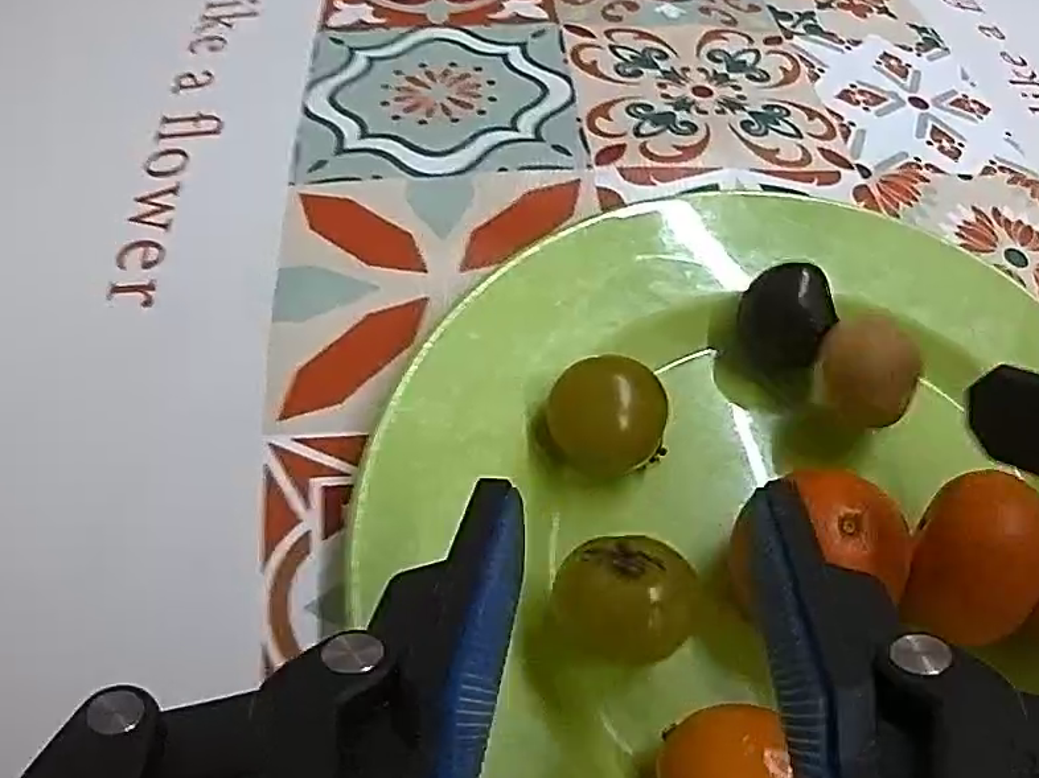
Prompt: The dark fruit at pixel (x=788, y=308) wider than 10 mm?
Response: Yes.

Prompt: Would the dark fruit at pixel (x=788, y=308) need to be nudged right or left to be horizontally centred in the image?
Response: Left.

